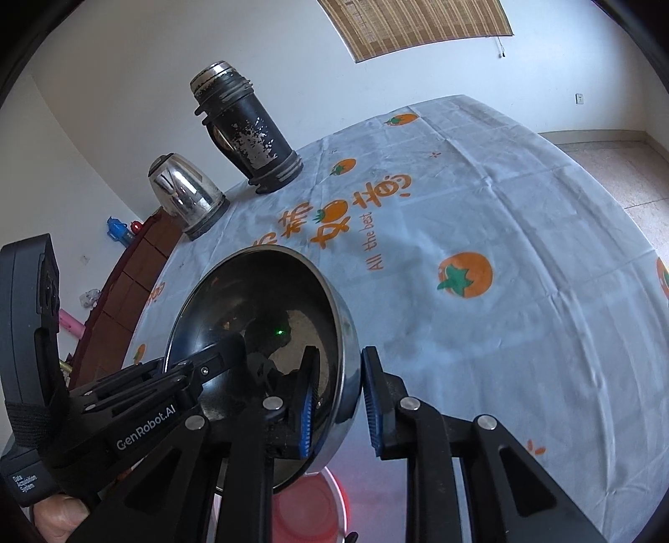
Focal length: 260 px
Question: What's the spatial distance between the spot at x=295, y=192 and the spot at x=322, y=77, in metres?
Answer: 1.395

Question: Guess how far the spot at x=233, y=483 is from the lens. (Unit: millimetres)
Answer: 43

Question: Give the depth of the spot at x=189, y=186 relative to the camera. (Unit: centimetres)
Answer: 55.6

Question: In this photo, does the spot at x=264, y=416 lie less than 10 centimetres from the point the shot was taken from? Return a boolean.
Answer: True

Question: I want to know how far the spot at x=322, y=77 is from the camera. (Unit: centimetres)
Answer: 124.8

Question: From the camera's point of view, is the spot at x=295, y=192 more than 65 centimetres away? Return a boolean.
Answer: False

